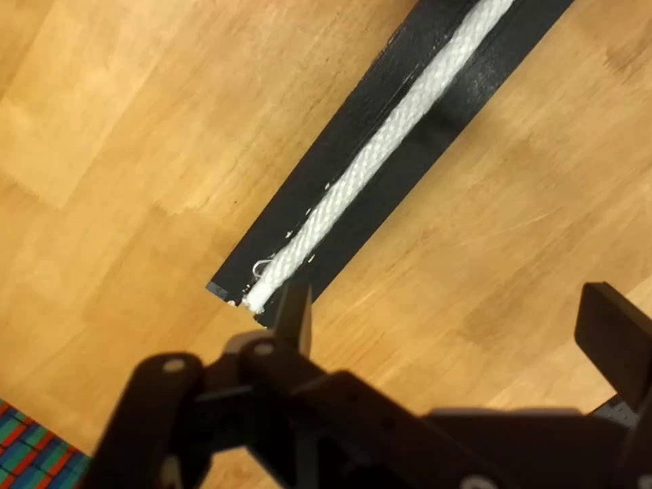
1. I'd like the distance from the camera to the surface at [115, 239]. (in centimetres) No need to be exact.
Approx. 42 cm.
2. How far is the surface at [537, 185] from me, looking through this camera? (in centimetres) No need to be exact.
Approx. 36 cm.
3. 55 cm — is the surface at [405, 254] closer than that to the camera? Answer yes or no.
Yes.
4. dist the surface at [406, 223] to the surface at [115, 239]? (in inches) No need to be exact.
Approx. 9 in.
